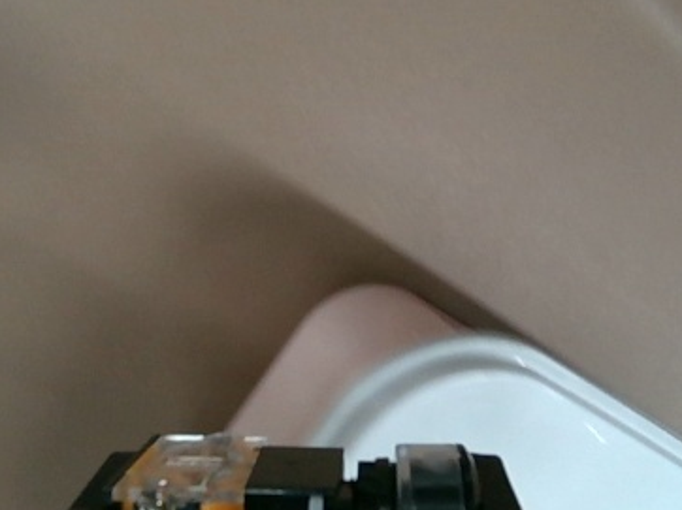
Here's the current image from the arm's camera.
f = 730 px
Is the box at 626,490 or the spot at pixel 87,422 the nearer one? The box at 626,490.
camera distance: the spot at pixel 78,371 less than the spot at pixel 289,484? No.
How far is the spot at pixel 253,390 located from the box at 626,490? About 200 mm.
